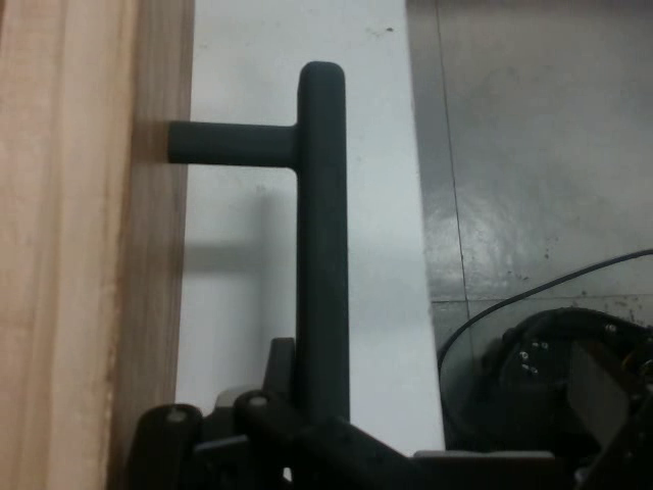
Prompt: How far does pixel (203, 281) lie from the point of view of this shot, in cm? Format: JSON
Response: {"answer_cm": 24.9}

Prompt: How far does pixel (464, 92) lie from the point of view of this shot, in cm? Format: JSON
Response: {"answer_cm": 104.2}

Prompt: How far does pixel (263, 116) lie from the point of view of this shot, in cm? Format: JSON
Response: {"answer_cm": 27.1}

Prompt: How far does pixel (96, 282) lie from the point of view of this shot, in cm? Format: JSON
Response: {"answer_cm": 10.0}

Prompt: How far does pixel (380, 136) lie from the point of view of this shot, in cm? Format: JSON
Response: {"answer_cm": 27.5}

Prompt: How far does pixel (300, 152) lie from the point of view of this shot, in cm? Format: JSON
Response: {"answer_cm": 16.8}

